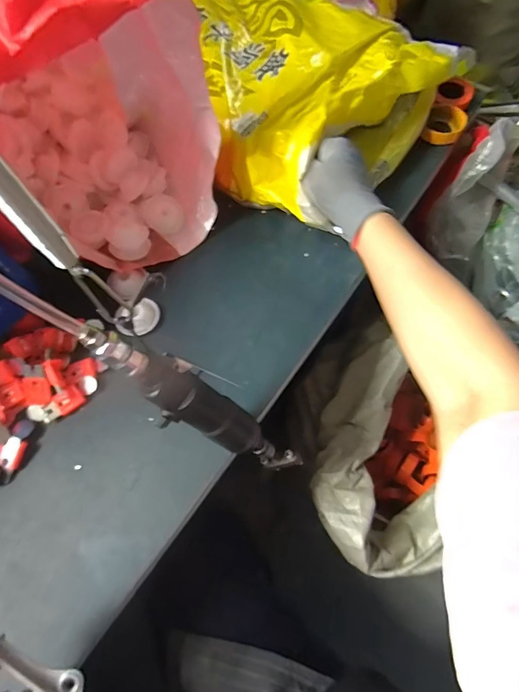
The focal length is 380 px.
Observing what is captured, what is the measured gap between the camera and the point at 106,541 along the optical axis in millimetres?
355

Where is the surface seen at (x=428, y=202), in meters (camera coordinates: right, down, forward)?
(0.286, -0.243, 0.634)

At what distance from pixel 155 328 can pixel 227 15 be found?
47.9 centimetres

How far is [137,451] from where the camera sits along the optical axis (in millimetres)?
389

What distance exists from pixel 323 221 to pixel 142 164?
0.841ft

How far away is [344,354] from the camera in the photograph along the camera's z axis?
2.051 ft

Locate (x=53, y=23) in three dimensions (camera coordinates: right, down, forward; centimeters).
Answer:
(-15.0, -23.5, 27.3)

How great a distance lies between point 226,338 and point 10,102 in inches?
14.95

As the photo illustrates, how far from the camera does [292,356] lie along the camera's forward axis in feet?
1.384

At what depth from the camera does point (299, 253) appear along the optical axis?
47.7 centimetres

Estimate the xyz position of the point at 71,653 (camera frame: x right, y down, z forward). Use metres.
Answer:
(-0.158, 0.259, 0.317)

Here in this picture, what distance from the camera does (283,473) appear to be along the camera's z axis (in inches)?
34.32

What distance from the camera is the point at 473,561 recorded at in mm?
228

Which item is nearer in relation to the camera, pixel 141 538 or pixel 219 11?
pixel 141 538

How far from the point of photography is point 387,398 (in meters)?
0.554

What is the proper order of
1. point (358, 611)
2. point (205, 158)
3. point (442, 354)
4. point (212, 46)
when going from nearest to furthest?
point (442, 354) → point (205, 158) → point (212, 46) → point (358, 611)

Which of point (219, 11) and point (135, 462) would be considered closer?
point (135, 462)

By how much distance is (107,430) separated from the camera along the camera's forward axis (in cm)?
39.8

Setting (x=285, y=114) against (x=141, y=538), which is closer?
(x=141, y=538)

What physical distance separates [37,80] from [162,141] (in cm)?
15.3

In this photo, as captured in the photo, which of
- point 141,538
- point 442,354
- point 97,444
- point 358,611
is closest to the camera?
point 442,354

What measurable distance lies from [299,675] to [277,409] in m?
0.381
